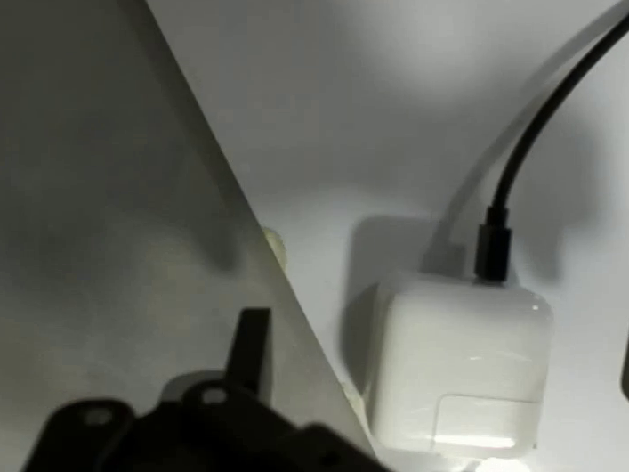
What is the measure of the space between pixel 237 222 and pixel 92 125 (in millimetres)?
50

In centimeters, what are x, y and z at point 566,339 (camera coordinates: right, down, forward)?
(7.4, 3.0, 18.8)

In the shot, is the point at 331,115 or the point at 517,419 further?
the point at 331,115

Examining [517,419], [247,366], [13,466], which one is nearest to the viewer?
[247,366]

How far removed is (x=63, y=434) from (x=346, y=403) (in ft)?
0.36

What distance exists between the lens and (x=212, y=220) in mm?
195

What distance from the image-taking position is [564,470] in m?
0.19

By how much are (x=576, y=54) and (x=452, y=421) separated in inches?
4.16

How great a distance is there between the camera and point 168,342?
0.656 ft

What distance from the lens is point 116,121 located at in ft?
0.63

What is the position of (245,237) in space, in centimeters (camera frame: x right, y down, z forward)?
(-2.0, 0.0, 19.5)

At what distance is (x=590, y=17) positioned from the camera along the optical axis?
17.9 cm

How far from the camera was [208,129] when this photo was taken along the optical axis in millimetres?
192

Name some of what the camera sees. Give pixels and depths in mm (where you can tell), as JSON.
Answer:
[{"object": "adapter", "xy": [457, 364], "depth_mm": 160}, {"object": "cable plug", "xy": [494, 248]}]

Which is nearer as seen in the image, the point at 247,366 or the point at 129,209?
the point at 247,366

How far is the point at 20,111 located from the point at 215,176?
5.9 cm

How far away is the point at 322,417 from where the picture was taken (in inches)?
7.88

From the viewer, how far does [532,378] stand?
0.522 feet
